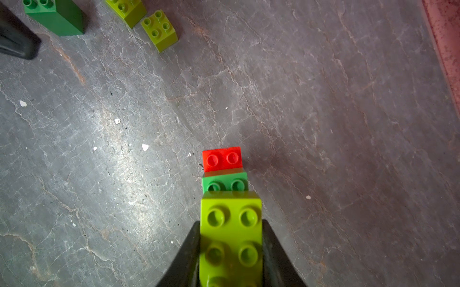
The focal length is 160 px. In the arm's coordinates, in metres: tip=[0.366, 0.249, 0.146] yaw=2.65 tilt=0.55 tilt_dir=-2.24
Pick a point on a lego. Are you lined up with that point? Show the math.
Lego: at (158, 28)
Going straight down, the gripper lands at: (228, 232)
Gap right in the picture ≈ -0.080 m
Gap up in the picture ≈ 0.189 m
Picture right, in the arm's axes = (cos(yaw), sin(yaw)) = (cos(2.65), sin(2.65)) = (-0.882, 0.472)
Picture up, in the arm's axes = (-sin(yaw), cos(yaw)) = (-0.472, -0.882)
Move = gap right · picture right + gap up · picture up = -0.080 · (-0.882, 0.472) + 0.189 · (-0.472, -0.882) = (-0.019, -0.204) m
New position = tip + move = (0.366, 0.249) + (-0.019, -0.204) = (0.347, 0.045) m
Distance to move = √((-0.019)² + (-0.204)²) = 0.205 m
Lined up (within 0.02 m)? 0.205 ≥ 0.02, so no
